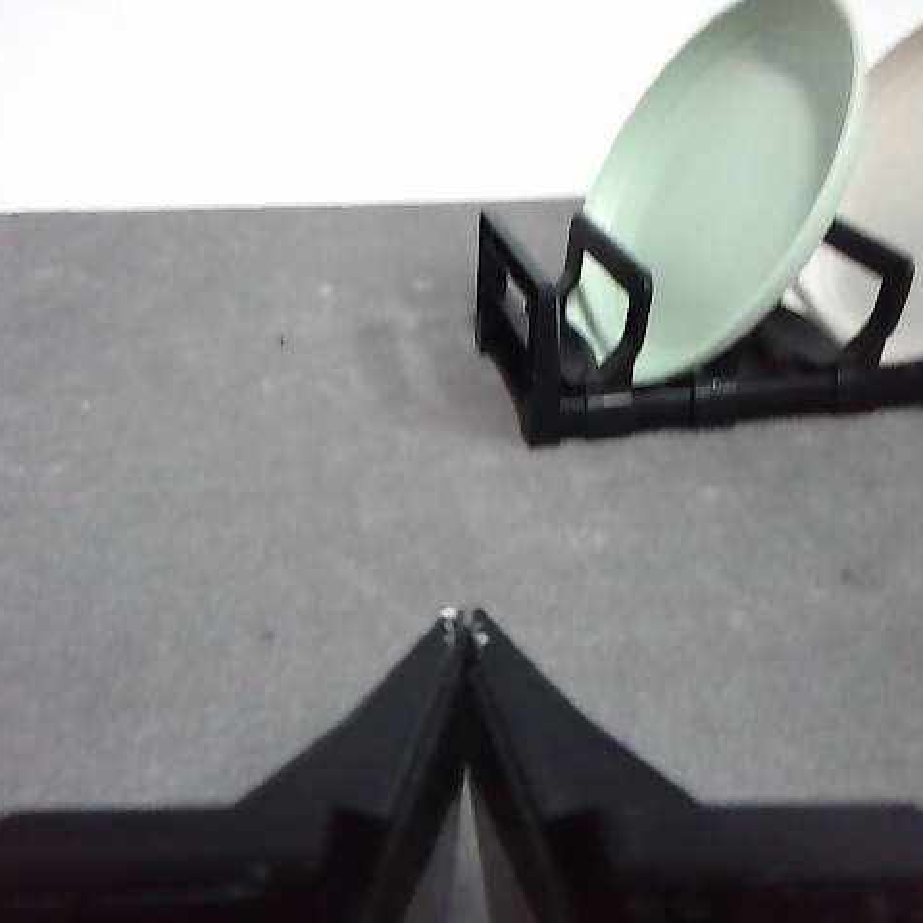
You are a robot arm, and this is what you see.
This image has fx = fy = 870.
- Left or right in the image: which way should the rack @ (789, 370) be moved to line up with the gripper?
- Left
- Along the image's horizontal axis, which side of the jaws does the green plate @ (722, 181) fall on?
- Right
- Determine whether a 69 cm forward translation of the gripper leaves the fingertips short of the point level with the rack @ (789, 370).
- No
